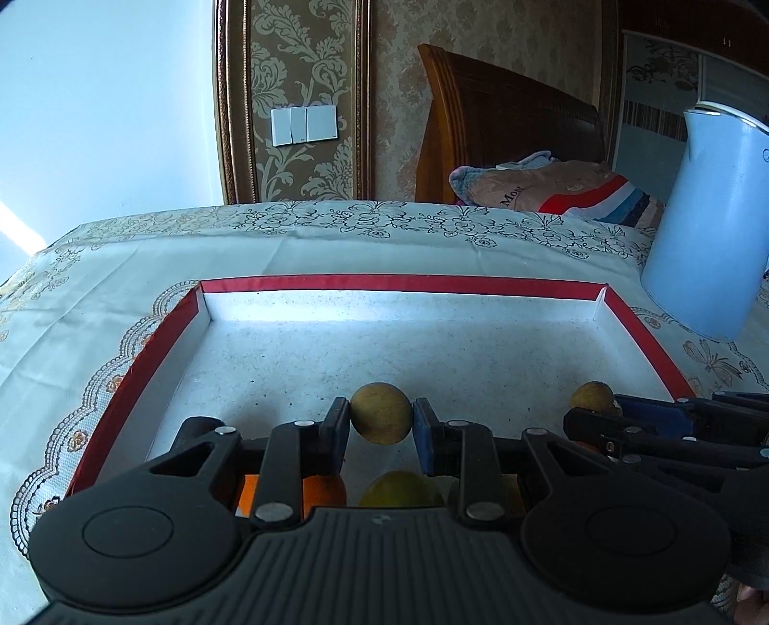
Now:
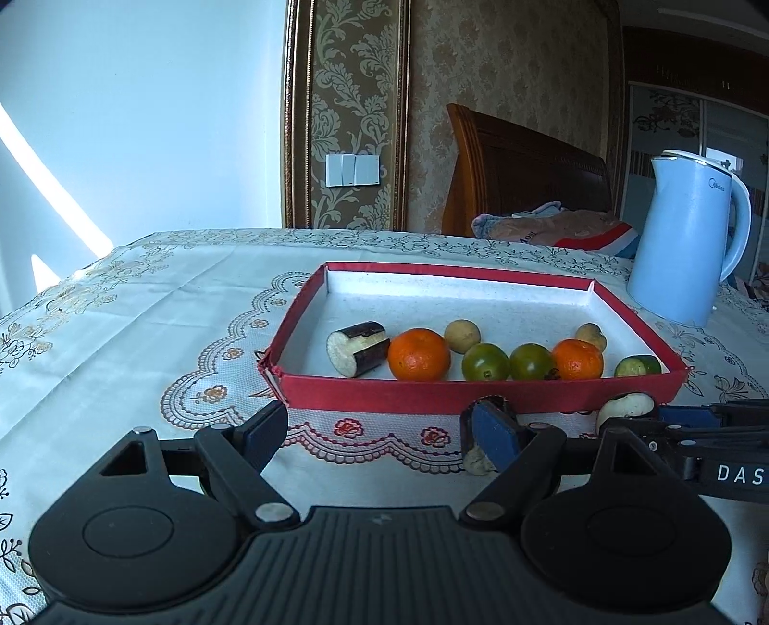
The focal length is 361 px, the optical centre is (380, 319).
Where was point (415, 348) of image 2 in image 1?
hidden
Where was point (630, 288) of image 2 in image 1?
[646, 280]
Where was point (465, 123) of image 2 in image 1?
[440, 65]
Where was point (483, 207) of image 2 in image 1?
[463, 159]
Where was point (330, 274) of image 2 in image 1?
[208, 297]
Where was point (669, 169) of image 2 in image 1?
[709, 128]
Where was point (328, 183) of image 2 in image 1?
[275, 142]
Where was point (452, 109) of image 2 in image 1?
[424, 50]
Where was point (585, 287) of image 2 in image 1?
[593, 296]
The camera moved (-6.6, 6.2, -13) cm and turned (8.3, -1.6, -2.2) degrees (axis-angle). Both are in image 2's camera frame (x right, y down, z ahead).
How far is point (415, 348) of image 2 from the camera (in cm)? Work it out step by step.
Match in image 1: hidden, so can't triangulate
Depth ≈ 23.7 cm
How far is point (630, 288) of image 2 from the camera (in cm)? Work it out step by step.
Match in image 1: (646, 280)
Lens distortion: too large to triangulate
Depth ≈ 44.4 cm
